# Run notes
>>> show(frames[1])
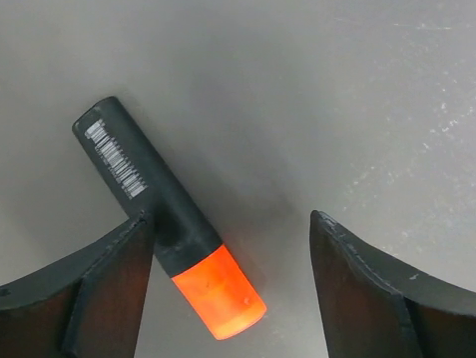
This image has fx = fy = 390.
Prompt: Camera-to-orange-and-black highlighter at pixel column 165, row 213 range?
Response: Roughly 15.0cm

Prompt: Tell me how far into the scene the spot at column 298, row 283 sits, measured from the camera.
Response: Roughly 16.6cm

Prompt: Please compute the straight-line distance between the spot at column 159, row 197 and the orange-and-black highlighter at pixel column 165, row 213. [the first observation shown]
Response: Roughly 0.7cm

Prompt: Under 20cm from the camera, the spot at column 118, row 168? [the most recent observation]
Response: Yep

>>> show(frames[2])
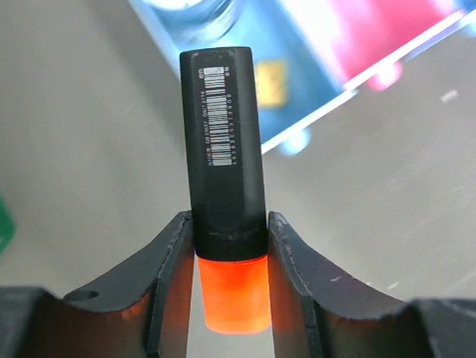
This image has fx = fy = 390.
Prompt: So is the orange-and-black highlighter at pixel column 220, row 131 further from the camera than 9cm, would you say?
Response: Yep

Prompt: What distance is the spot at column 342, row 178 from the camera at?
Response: Roughly 29.9cm

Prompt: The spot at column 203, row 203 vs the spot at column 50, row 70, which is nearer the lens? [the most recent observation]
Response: The spot at column 203, row 203

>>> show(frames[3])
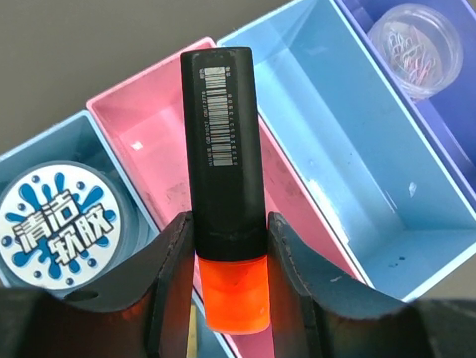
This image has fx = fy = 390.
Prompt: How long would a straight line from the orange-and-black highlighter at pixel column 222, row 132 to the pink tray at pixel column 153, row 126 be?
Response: Roughly 14.7cm

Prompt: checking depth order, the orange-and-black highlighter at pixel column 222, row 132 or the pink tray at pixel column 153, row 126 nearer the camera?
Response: The orange-and-black highlighter

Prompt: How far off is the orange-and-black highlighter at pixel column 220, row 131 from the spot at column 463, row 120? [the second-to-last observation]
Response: Roughly 24.7cm

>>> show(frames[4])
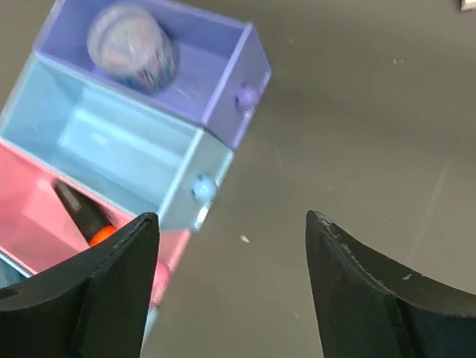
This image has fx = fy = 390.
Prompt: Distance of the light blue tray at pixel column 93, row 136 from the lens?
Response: Roughly 36.2cm

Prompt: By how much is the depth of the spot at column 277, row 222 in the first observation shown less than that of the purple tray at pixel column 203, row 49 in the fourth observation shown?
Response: 17.5cm

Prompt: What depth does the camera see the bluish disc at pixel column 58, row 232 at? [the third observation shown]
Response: Roughly 18.0cm

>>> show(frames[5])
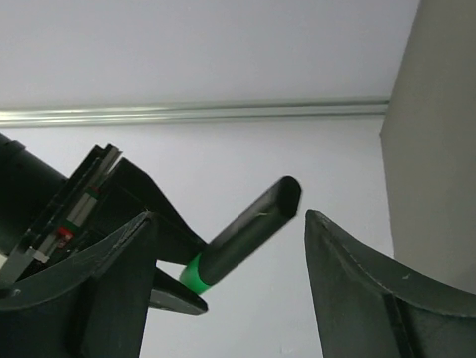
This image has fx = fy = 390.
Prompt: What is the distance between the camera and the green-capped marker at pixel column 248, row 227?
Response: Roughly 17.0cm

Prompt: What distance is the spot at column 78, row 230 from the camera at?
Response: Roughly 19.3cm

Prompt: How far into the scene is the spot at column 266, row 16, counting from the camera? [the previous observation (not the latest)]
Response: Roughly 33.4cm

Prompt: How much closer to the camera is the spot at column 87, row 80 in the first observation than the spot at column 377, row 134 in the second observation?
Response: 13.9cm

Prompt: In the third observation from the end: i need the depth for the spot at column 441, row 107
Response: Roughly 29.1cm

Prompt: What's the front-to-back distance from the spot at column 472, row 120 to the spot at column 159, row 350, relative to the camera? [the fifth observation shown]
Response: Roughly 26.7cm

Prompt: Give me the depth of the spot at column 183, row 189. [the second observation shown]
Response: Roughly 29.9cm

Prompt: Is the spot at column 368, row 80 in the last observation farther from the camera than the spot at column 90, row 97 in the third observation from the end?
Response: Yep

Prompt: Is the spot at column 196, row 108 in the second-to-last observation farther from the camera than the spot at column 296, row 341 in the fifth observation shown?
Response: Nope

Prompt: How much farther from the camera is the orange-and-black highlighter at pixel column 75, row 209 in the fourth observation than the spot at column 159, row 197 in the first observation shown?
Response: 19.0cm

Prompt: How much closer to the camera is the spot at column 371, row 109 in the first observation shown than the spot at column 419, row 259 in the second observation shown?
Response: 14.7cm

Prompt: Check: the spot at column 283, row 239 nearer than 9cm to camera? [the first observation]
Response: Nope

